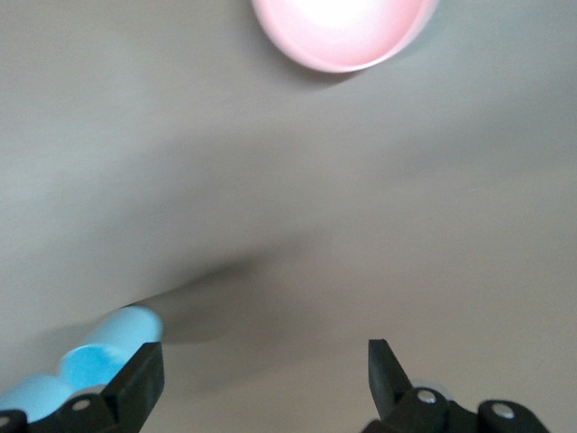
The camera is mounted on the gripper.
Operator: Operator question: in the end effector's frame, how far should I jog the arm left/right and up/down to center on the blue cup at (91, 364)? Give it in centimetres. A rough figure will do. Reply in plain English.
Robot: In the gripper's own frame, pointing the fingers straight at the blue cup at (91, 364) calls for a shift of 19 cm left and 11 cm down.
